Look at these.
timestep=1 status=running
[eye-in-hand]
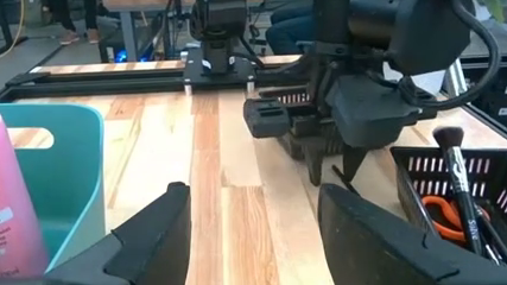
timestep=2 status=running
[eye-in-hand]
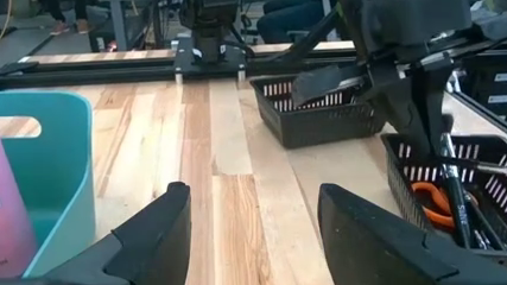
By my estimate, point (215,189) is 39.4 centimeters from the camera.
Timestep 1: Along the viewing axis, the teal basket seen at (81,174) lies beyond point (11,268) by 6.0 centimeters.
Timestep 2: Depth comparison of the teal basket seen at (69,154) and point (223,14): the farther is point (223,14).
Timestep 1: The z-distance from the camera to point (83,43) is 382.1 centimeters.
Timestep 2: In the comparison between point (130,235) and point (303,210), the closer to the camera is point (130,235).
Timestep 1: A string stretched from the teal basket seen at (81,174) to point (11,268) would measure 9.3 centimeters.
